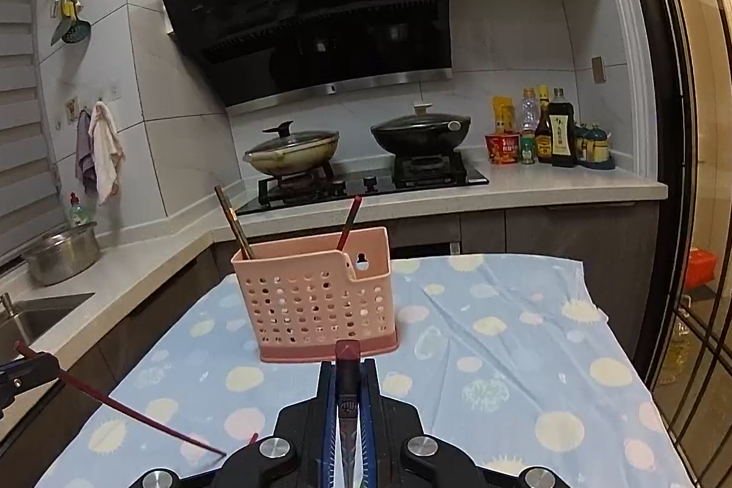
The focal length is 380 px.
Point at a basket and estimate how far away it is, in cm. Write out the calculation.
Location: (311, 295)
Endpoints: (246, 307), (390, 289)
Size in the image = √((390 - 246)² + (307 - 289)²) = 145 px
True size ≈ 18.0 cm
Distance = focal length · true size / size in the image = 380 · 18.0 / 145 = 47.2 cm
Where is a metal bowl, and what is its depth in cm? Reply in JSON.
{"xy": [57, 257], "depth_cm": 82.8}
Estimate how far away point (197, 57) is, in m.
1.103
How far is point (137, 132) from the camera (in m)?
0.922
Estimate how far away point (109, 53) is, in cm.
81.8
